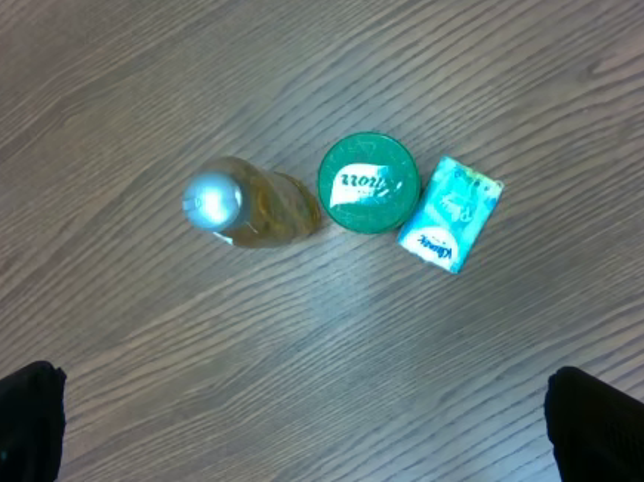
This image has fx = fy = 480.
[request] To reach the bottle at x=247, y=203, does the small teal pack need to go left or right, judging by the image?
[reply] left
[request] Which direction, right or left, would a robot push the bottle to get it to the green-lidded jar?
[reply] right
